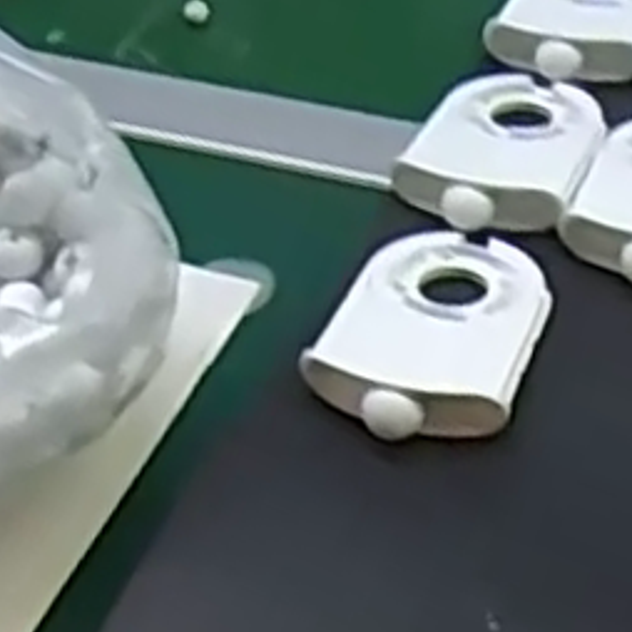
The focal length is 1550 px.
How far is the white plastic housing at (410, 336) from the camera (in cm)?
45.0
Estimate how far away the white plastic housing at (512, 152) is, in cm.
51.8
